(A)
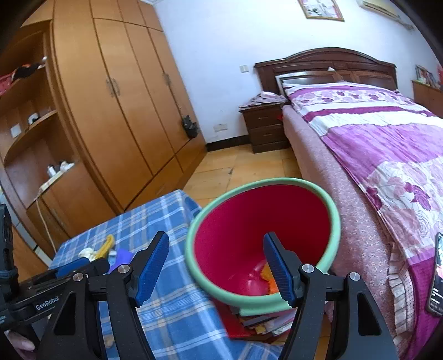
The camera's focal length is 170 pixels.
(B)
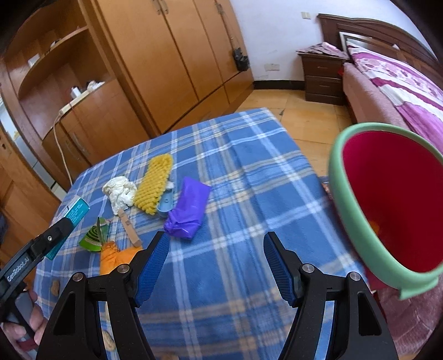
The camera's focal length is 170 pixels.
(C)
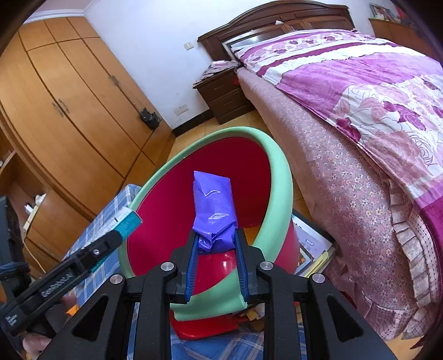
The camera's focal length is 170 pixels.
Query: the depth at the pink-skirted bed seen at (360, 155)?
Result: about 0.7 ft
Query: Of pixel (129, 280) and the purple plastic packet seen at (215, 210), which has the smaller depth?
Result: pixel (129, 280)
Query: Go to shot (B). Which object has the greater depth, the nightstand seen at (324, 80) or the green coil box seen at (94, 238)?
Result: the nightstand
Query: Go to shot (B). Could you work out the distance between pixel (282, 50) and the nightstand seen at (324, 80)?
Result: about 2.0 ft
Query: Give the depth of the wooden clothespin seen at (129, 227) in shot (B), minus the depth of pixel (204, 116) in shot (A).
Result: -6.2 ft
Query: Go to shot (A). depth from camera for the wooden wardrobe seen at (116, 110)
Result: about 3.0 ft
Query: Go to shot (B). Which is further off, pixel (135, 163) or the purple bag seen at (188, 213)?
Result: pixel (135, 163)
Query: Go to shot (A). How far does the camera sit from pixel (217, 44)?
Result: about 4.8 ft
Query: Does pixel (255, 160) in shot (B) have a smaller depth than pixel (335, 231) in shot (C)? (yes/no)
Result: yes
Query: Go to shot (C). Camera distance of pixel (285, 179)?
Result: about 0.4 ft
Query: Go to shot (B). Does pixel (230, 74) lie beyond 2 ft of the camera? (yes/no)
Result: yes
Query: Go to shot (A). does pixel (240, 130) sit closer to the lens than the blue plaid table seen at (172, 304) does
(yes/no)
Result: no
